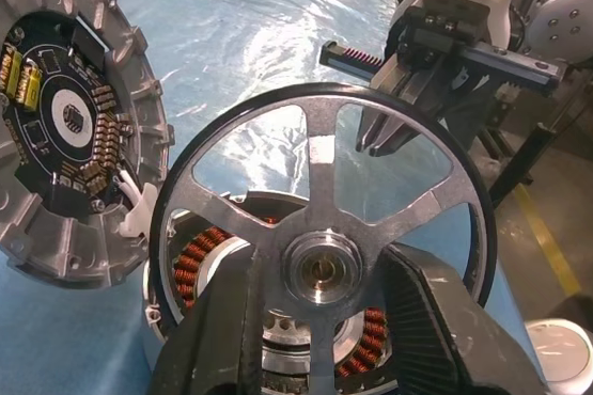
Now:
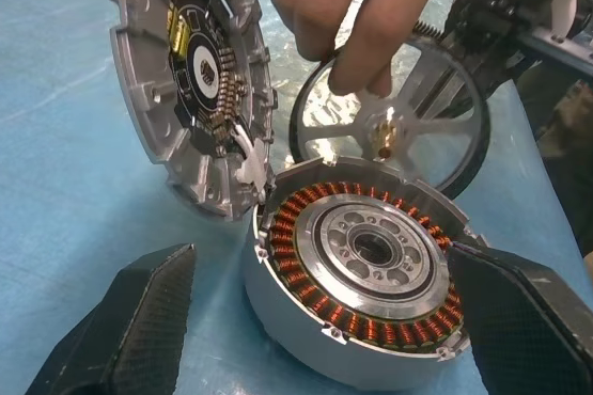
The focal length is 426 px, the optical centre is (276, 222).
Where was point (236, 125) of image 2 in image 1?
[121, 171]
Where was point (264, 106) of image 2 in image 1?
[158, 144]
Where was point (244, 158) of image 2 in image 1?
[129, 208]
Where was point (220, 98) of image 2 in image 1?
[95, 145]
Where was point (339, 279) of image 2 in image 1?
hidden
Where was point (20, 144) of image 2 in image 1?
out of view
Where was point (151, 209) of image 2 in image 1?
hidden
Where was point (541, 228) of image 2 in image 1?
[469, 241]
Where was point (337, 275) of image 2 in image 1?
hidden
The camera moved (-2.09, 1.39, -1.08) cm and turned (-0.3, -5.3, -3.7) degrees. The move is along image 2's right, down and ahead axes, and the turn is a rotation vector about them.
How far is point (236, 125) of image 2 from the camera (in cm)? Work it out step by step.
Same point in image 1: (121, 171)
Lens distortion: small
Corrected for the turn = (121, 171) rotated by (0.3, 5.3, 3.7) degrees = (168, 162)
Disparity in x = 168 - 236 = -68 px
Pixels from centre = 168 - 276 = -108 px
Depth = (focal length * move right - pixels from centre * move ahead) / disparity = (426 * (-2.09) - (-108) * (-1.08)) / (-68) = (-890.34 - 116.64) / (-68) = -1006.98 / (-68) = 14.8 cm
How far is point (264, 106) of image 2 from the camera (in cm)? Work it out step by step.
Same point in image 1: (158, 144)
Lens distortion: small
Corrected for the turn = (158, 144) rotated by (0.3, 5.3, 3.7) degrees = (205, 137)
Disparity in x = 205 - 264 = -59 px
Pixels from centre = 205 - 276 = -71 px
Depth = (focal length * move right - pixels from centre * move ahead) / disparity = (426 * (-2.09) - (-71) * (-1.08)) / (-59) = (-890.34 - 76.68) / (-59) = -967.02 / (-59) = 16.4 cm
